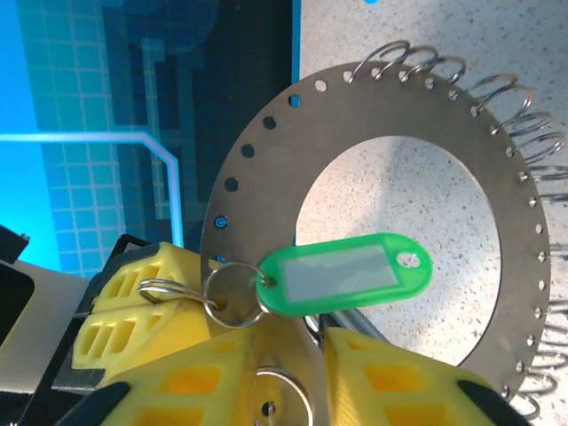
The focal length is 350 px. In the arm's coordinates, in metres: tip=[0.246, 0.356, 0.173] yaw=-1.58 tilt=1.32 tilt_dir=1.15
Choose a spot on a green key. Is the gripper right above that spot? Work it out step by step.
Green key: at (342, 276)
Spot straight below the gripper: right of the image
Gap right in the image ≈ 0.000 m
Gap up in the image ≈ 0.017 m
Image right, in the arm's axes = (cos(yaw), sin(yaw)) = (cos(-1.58), sin(-1.58)) = (-0.009, -1.000)
Image up, in the arm's axes = (-sin(yaw), cos(yaw)) = (1.000, -0.009)
Move = gap right * image right + gap up * image up = 0.000 * (-0.009, -1.000) + 0.017 * (1.000, -0.009) = (0.017, 0.000) m
Goal = tip + move = (0.246, 0.356) + (0.017, 0.000) = (0.263, 0.356) m
Length of the move = sqrt(0.017^2 + 0.000^2) = 0.017 m
Lined up (within 0.02 m)? 0.017 < 0.02, so yes
